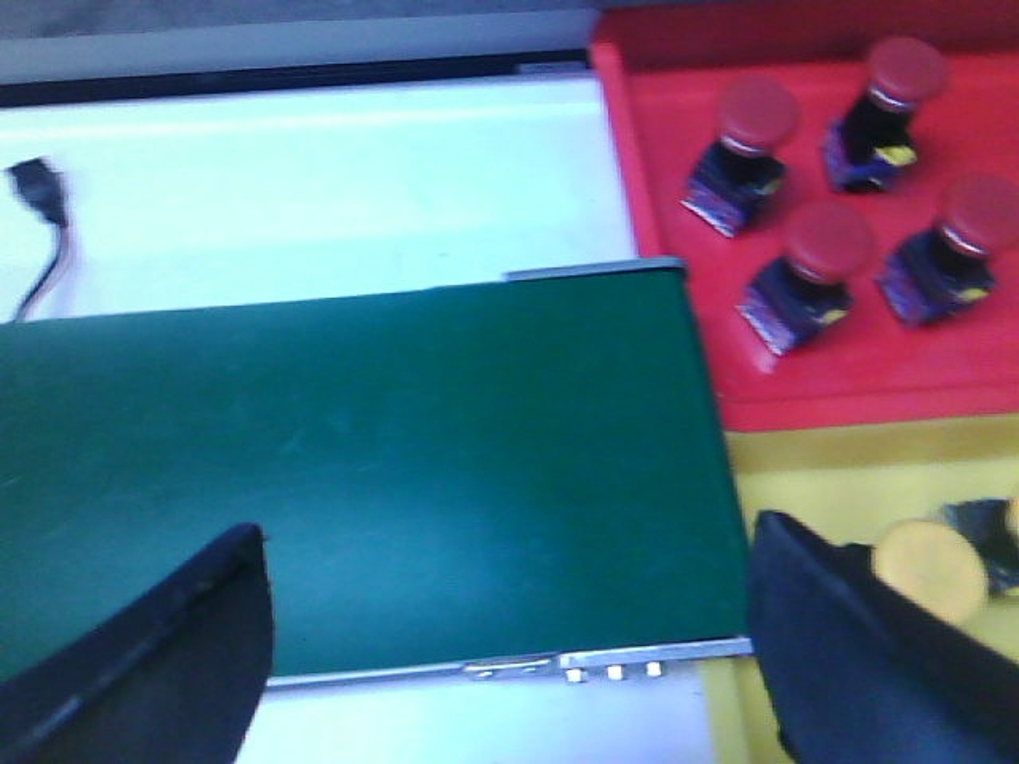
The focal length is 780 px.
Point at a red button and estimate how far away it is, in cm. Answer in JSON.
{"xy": [830, 239], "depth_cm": 33.2}
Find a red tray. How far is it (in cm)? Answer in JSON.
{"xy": [663, 59], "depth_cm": 45.5}
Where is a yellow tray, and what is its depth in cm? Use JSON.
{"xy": [851, 481], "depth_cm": 36.8}
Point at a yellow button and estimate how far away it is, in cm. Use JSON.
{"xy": [921, 557], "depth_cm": 27.9}
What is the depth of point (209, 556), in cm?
10.0
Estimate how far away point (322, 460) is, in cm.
30.1
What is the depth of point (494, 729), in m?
0.327
